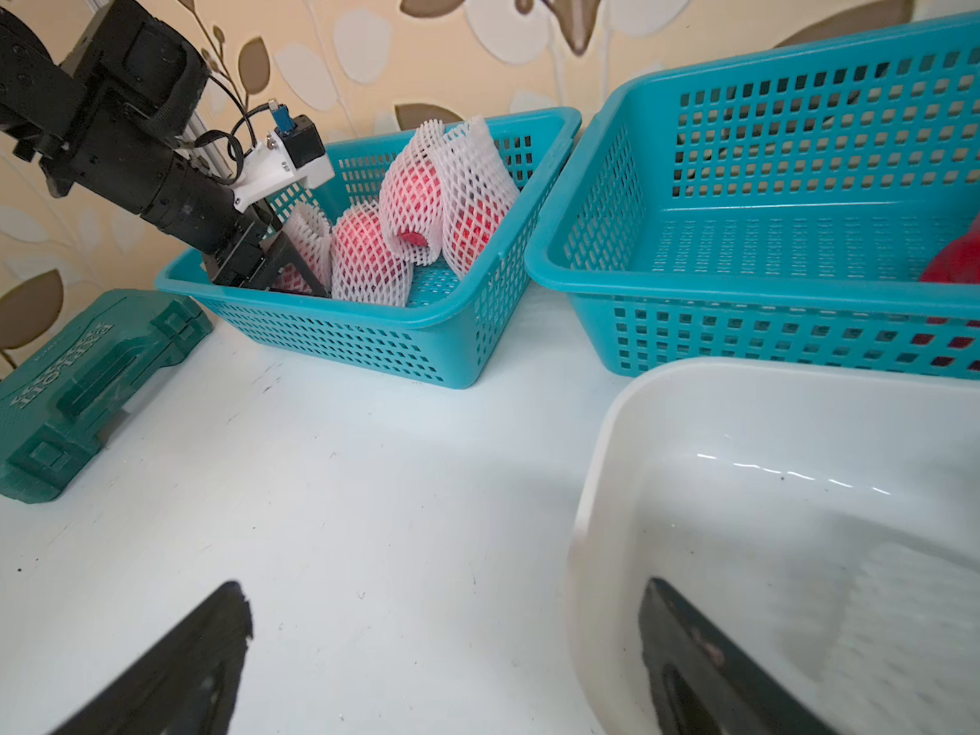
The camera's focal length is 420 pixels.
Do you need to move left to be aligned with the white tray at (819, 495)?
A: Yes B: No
B
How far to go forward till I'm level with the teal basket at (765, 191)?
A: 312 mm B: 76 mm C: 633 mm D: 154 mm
A
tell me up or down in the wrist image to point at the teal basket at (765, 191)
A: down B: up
B
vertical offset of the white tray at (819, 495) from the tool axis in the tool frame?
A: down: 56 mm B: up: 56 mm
A
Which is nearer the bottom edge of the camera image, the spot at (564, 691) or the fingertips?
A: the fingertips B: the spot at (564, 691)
B
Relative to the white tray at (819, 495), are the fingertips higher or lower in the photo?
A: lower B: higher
A
